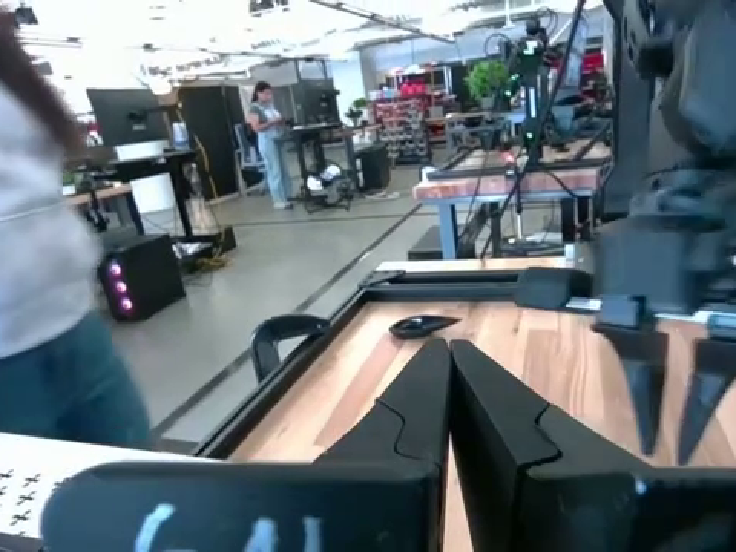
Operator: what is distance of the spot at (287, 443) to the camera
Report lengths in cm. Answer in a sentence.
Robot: Looking through the camera, the spot at (287, 443) is about 45.9cm away.
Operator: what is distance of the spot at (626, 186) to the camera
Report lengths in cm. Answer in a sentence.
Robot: Looking through the camera, the spot at (626, 186) is about 55.4cm away.
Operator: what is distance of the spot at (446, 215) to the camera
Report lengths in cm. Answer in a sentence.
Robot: Looking through the camera, the spot at (446, 215) is about 176.0cm away.
